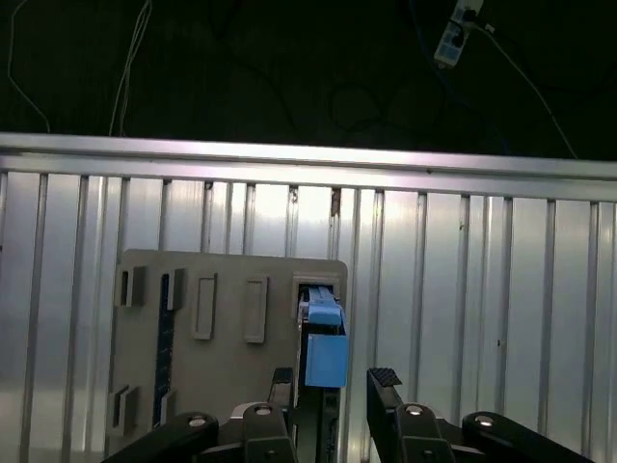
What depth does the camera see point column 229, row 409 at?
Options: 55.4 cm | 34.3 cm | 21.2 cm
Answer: 34.3 cm
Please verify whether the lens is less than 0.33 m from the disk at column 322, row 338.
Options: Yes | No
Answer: Yes
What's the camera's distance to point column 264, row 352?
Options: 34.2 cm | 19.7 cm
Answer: 34.2 cm
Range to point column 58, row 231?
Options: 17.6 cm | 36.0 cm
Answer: 36.0 cm
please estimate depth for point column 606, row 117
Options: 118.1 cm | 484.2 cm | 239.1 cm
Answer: 118.1 cm
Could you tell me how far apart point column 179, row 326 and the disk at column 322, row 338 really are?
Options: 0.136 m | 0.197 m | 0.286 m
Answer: 0.197 m
